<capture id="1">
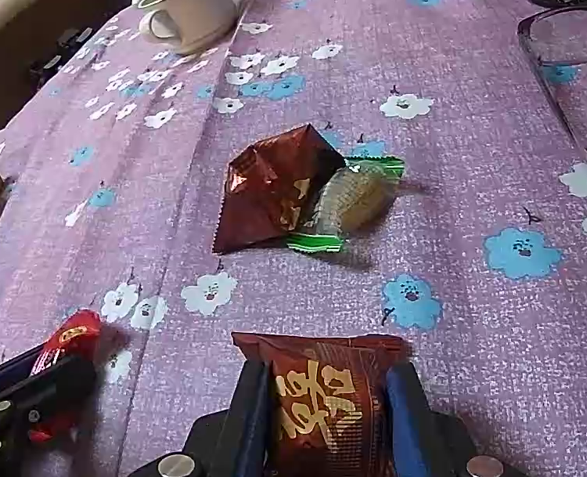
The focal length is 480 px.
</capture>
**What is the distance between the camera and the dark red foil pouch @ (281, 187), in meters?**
0.195 meters

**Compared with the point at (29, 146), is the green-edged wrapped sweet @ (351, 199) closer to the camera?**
Yep

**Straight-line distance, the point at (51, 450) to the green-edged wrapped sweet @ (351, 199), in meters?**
0.174 meters

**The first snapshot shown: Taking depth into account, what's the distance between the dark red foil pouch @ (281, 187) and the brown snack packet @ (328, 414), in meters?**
0.109 meters

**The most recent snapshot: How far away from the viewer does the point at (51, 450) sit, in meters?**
0.183 meters

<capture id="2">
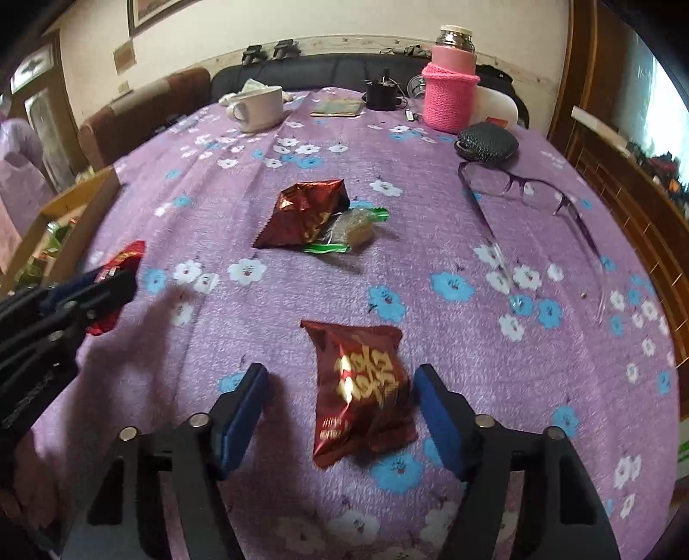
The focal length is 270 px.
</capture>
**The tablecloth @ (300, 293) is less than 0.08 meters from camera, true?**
Nope

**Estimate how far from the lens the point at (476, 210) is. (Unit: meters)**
0.202 meters

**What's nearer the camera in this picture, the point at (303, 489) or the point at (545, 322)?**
The point at (303, 489)

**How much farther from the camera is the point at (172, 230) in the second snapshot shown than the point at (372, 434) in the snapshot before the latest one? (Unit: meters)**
0.092 meters

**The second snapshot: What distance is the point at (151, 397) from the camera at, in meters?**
0.112 meters

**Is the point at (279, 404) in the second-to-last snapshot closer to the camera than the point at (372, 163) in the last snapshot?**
Yep

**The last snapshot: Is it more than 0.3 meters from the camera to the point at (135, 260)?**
Nope

